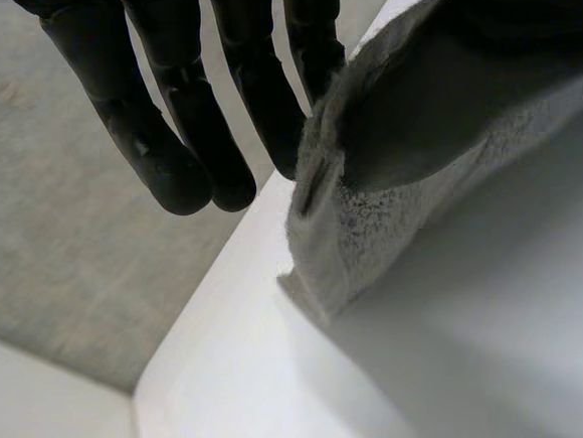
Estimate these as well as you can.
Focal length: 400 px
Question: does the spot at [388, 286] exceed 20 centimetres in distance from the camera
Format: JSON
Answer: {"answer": true}

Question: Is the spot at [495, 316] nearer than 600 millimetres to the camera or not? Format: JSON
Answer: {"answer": true}

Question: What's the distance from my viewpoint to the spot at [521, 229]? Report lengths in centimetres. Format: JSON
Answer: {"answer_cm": 26.0}

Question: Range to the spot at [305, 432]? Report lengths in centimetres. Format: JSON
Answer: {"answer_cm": 30.4}

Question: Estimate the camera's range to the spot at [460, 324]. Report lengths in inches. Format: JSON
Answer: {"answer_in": 10.1}

